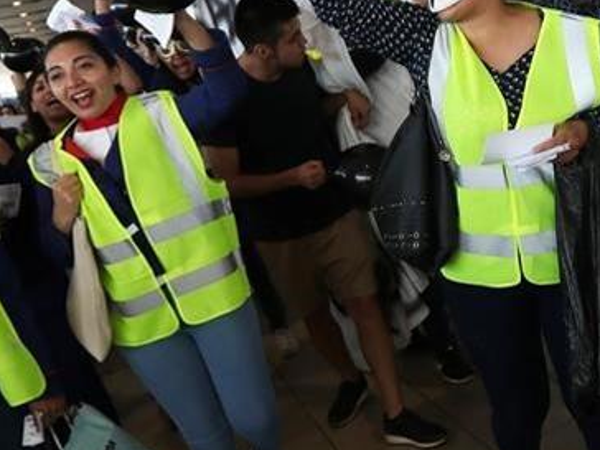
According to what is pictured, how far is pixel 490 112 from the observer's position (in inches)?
81.4

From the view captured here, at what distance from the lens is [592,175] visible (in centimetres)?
203

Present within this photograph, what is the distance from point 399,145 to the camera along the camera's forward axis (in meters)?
2.26

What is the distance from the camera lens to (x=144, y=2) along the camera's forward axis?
2.46 meters

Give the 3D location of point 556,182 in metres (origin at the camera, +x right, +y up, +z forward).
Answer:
(0.57, 0.10, 2.07)

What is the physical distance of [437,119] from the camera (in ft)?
7.12

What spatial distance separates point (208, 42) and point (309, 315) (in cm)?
156

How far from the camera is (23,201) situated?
13.0ft

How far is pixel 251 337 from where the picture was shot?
2.85m

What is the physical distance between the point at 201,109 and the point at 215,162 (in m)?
0.89

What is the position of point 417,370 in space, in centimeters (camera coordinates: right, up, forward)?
(55, -67, 438)

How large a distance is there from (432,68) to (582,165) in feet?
1.31

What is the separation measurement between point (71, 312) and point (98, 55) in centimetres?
69

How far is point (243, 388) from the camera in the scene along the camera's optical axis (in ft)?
9.38

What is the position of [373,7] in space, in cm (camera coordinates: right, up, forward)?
(17, 48, 216)

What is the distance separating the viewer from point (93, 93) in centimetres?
263

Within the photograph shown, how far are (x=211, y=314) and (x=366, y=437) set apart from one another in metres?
1.33
